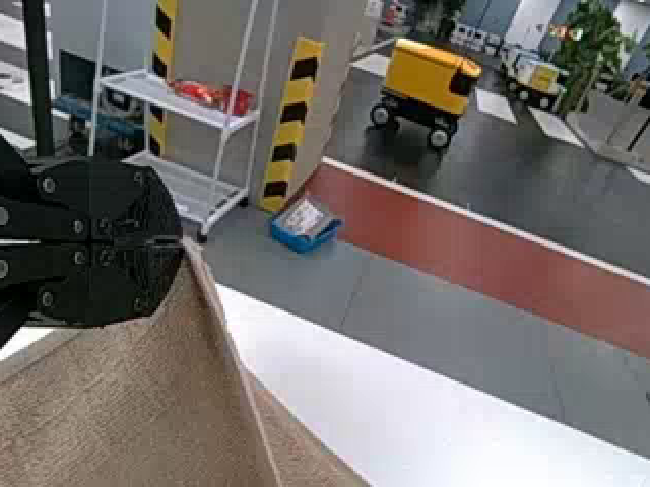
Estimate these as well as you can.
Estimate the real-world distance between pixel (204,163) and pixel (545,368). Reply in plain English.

Around 5.7ft, point to point.

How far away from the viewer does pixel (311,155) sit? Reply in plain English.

Close to 7.9ft.

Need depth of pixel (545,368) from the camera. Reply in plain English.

That's 5.6ft.

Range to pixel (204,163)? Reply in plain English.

It's 6.9ft away.

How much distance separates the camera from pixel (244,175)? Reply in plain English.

Around 6.7ft.

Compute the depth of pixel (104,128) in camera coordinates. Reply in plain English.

Roughly 6.9ft.

